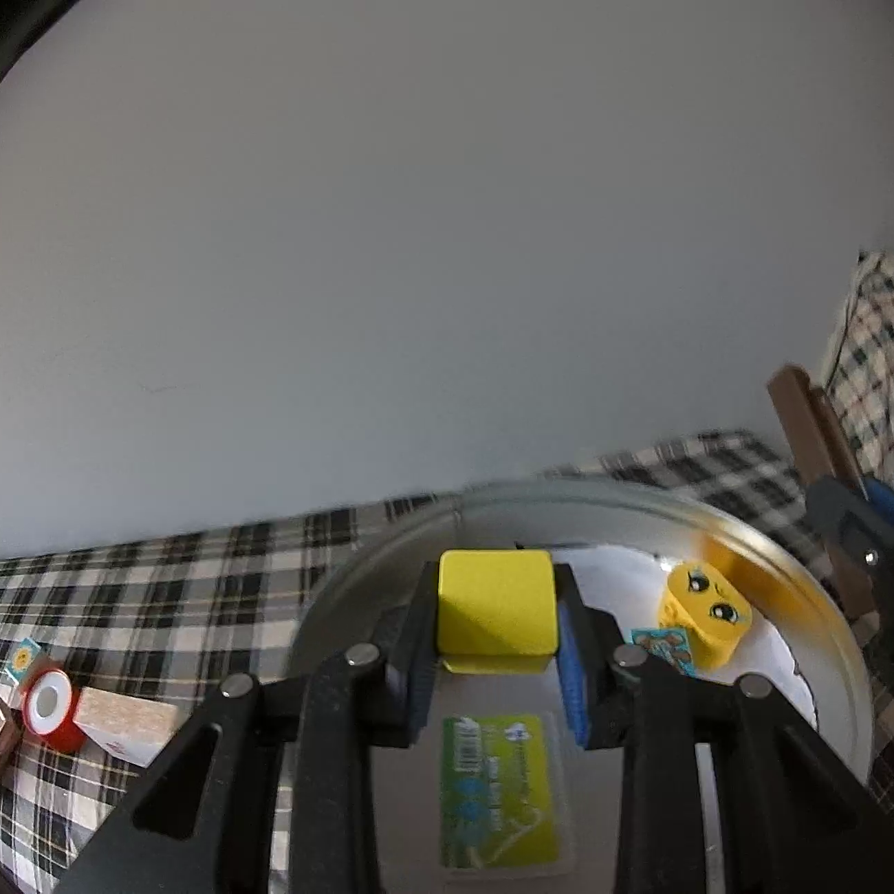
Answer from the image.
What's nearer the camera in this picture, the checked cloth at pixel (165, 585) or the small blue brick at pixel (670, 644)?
the small blue brick

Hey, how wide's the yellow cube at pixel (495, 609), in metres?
roughly 0.03m

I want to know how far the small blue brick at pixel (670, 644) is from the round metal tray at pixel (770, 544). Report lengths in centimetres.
roughly 8cm

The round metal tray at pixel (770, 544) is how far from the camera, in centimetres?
roughly 20cm

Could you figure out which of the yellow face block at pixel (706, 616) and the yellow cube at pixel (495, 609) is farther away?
the yellow face block

